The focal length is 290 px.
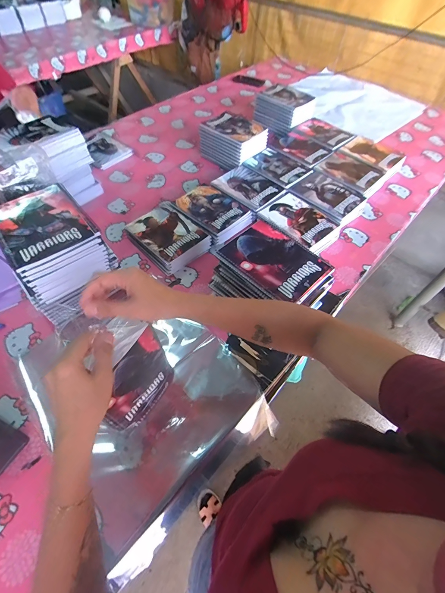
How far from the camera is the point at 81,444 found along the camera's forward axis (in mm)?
332

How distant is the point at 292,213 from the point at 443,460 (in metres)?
0.794

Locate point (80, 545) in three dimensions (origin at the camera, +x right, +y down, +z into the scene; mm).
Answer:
(-146, 257, 299)

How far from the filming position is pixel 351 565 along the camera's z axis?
8.00 inches

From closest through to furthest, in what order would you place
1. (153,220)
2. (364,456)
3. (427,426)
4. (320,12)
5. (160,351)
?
(427,426)
(364,456)
(160,351)
(153,220)
(320,12)

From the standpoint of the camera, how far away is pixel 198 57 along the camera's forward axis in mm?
2253

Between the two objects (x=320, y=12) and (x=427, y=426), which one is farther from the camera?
(x=320, y=12)

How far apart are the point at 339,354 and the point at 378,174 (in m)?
0.966

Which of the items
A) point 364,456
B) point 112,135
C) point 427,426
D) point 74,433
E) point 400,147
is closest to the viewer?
point 427,426

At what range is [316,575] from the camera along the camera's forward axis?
21.5 centimetres

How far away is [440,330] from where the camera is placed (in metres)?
1.710

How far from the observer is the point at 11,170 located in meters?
0.620

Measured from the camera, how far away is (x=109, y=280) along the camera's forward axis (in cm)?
37.9

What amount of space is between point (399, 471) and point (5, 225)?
721 mm

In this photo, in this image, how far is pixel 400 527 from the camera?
0.659ft

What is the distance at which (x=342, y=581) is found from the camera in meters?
0.199

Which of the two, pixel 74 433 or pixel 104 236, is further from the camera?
pixel 104 236

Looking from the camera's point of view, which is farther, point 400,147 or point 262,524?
point 400,147

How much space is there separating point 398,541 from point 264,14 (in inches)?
103.05

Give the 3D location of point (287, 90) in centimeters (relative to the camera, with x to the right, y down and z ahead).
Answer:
(28.0, -88.9, 124.7)

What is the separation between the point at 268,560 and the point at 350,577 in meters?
0.072

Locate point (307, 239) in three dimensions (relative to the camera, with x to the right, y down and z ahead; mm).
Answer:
(246, -164, 840)

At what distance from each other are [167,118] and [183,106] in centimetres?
13.5
